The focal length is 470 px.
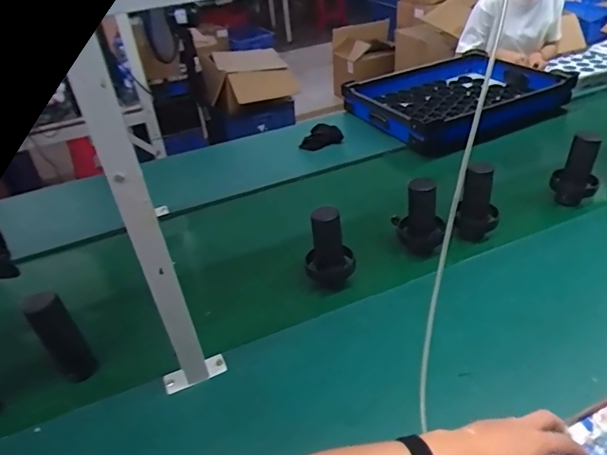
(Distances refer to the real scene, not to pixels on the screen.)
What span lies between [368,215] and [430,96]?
769 mm

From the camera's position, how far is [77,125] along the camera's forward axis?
187.2cm

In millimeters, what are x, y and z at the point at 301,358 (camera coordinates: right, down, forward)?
(-4, 229, 814)

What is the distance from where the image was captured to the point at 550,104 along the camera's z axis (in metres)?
1.50

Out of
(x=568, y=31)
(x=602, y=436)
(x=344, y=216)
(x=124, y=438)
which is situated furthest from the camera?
(x=568, y=31)

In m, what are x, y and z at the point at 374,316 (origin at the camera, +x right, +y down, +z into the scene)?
(0.124, 0.156, 0.817)

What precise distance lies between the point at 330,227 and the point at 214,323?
35.9cm

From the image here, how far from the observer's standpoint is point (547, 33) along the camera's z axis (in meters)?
2.00

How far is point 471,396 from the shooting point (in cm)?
72.9

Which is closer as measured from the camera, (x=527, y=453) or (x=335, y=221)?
(x=527, y=453)

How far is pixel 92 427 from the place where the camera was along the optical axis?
0.74 m

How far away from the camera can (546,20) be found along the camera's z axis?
1.96 m

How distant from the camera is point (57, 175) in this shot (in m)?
2.21

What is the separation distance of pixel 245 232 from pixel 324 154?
348 millimetres

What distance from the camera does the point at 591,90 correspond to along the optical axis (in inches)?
63.87

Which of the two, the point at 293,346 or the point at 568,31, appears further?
the point at 568,31

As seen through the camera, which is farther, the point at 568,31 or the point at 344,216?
the point at 568,31

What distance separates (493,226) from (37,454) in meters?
0.94

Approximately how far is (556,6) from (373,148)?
113.8 centimetres

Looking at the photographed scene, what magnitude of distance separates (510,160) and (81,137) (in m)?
1.71

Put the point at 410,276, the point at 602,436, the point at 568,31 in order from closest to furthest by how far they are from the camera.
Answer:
1. the point at 602,436
2. the point at 410,276
3. the point at 568,31

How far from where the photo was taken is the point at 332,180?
1303mm

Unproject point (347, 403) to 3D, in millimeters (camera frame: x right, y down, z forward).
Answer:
(76, 304, 805)
